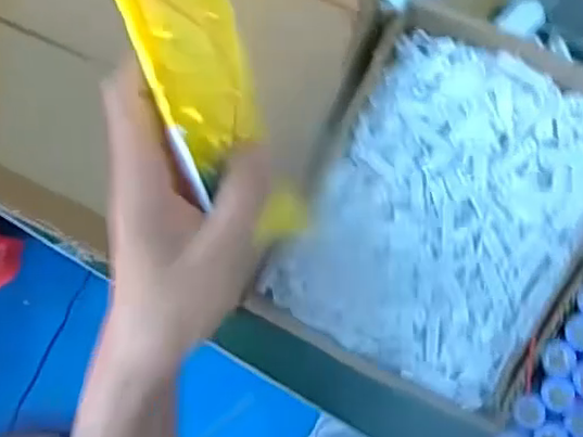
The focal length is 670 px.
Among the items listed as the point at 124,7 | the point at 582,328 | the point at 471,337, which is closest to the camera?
the point at 124,7

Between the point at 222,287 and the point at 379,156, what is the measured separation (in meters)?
0.156

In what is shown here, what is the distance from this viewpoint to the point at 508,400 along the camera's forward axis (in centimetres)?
35.9

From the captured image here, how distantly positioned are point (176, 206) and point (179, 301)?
4.2 cm

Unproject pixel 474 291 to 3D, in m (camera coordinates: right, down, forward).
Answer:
(0.113, 0.045, 0.409)

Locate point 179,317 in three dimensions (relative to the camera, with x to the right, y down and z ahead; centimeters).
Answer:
(-4.9, 4.3, 30.0)

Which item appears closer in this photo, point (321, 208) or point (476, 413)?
point (476, 413)

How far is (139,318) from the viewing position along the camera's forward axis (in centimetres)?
30.0

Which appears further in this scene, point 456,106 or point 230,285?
point 456,106

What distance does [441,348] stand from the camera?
1.283 ft

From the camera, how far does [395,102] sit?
16.09 inches

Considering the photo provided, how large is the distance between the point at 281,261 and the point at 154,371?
0.134 meters

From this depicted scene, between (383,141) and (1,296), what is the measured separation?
3.841 feet

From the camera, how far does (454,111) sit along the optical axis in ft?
1.338

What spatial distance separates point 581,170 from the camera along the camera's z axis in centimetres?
39.1

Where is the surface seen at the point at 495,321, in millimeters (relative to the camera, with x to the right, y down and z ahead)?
(123, 62, 397)

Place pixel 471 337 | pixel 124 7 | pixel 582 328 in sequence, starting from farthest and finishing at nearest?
pixel 471 337, pixel 582 328, pixel 124 7

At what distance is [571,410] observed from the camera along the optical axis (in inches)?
14.00

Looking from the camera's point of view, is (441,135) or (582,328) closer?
(582,328)

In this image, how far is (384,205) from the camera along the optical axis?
41.9cm

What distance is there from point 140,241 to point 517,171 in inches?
9.31

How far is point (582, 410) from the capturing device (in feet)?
1.163

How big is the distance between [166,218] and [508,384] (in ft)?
0.680
